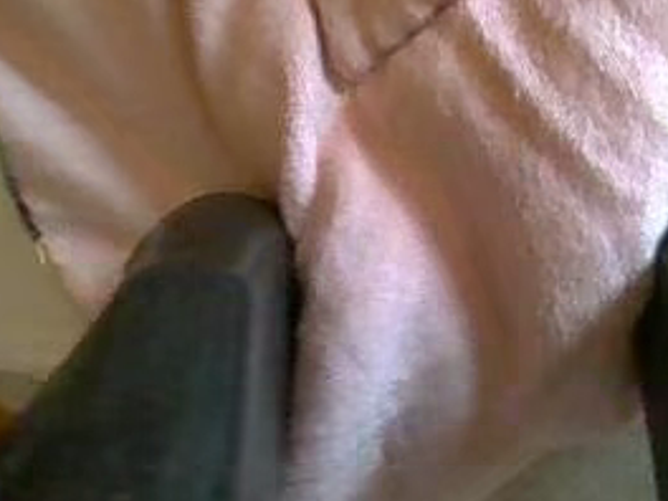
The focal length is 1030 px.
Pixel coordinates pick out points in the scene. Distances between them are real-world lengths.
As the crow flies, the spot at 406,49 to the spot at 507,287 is 0.020 m.
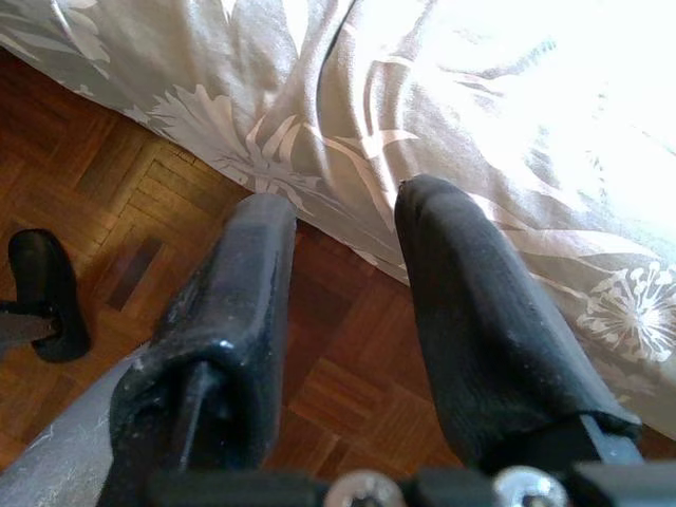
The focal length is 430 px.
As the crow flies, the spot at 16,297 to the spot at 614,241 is 0.768 m.
